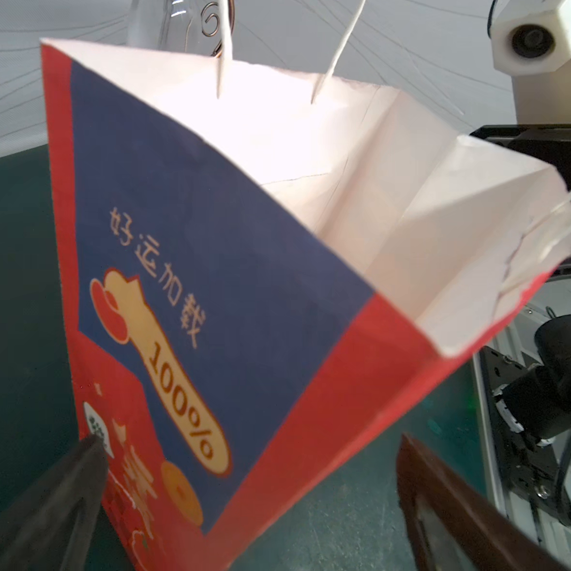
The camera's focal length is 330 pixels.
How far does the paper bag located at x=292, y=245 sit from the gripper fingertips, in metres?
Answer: 0.069 m
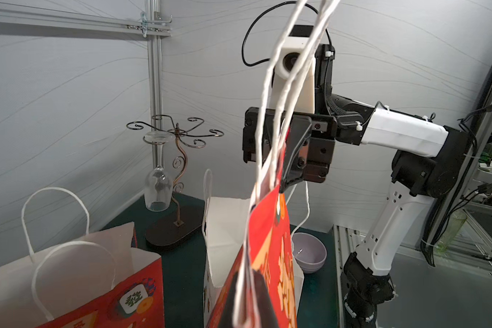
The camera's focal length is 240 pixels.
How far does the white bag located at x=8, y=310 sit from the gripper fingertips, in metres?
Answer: 0.351 m
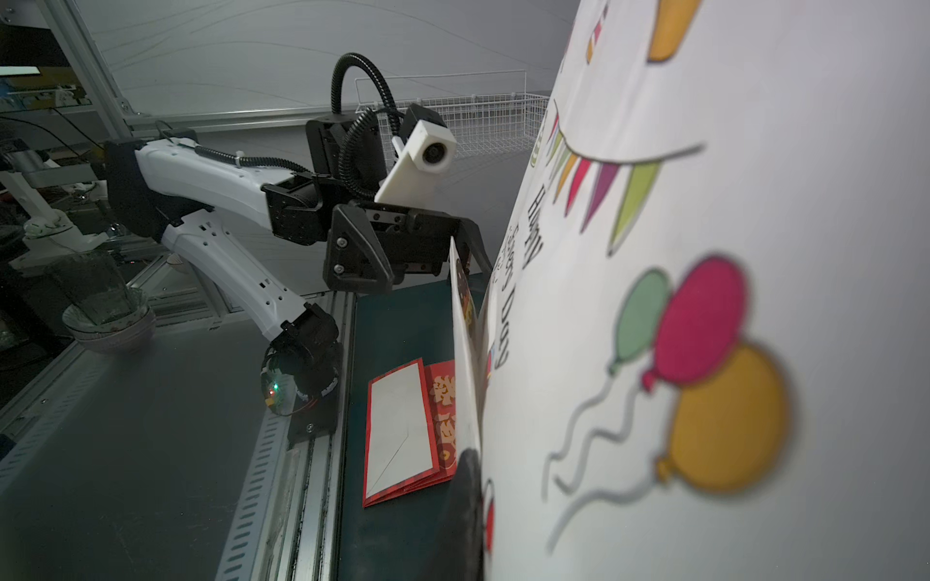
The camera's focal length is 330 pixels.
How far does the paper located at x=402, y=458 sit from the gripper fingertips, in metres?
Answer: 0.423 m
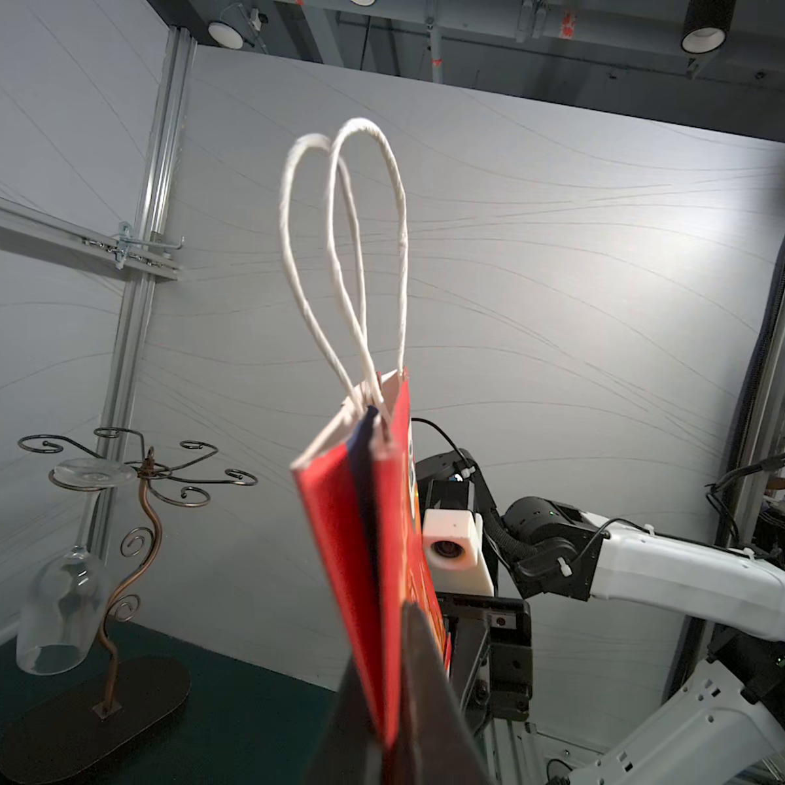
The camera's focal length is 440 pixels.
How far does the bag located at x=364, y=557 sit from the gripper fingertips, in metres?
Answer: 0.033 m
